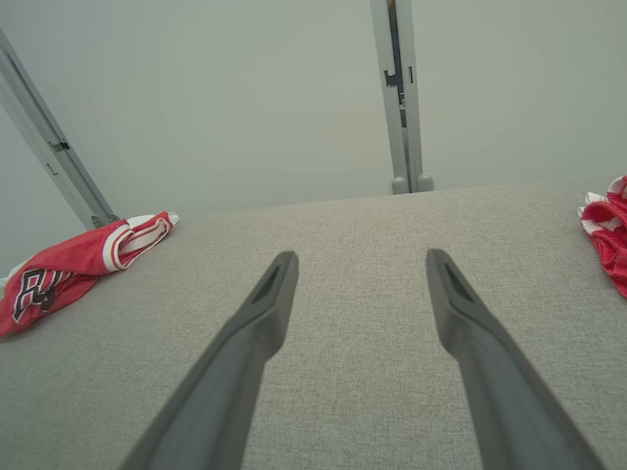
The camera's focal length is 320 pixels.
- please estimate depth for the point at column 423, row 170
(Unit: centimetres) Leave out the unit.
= 81.4
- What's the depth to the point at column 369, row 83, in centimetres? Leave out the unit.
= 73.8
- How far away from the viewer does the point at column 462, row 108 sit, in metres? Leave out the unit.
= 0.707
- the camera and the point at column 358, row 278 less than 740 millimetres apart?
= yes
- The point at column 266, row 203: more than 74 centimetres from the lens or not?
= yes
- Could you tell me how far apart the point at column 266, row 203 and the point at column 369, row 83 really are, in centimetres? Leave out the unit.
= 45.3
